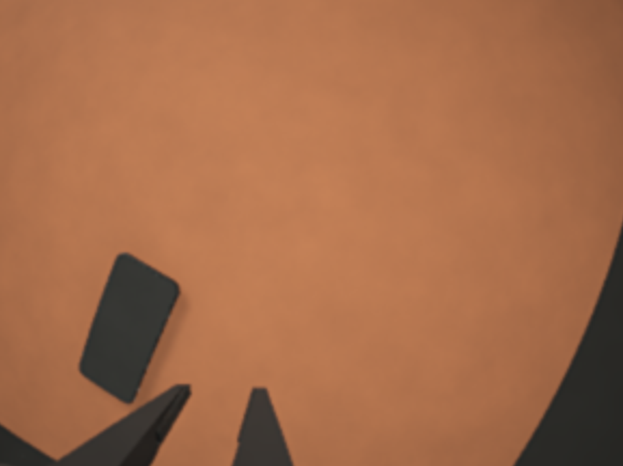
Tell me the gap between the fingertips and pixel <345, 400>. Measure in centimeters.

24.7

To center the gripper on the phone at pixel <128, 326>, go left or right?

left

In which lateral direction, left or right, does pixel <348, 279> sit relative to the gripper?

right

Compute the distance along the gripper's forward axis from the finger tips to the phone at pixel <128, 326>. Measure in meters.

0.204

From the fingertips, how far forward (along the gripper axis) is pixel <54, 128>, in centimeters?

21.7

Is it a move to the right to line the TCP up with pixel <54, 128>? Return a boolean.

False

